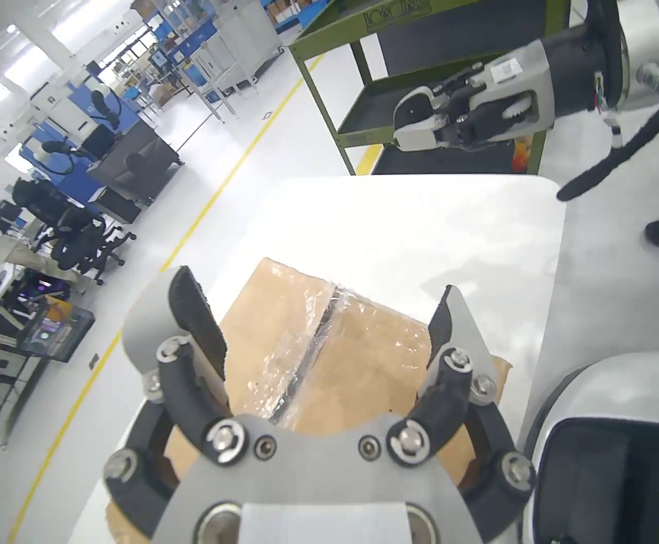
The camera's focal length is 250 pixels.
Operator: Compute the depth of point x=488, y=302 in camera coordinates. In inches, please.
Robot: 11.9 inches
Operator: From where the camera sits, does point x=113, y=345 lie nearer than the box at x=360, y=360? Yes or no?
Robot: no
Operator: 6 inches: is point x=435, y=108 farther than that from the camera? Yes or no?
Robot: yes
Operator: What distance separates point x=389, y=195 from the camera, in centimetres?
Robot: 46.0 centimetres
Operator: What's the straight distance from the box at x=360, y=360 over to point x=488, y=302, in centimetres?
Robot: 22.5 centimetres
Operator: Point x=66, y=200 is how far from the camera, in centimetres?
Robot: 226.4 centimetres
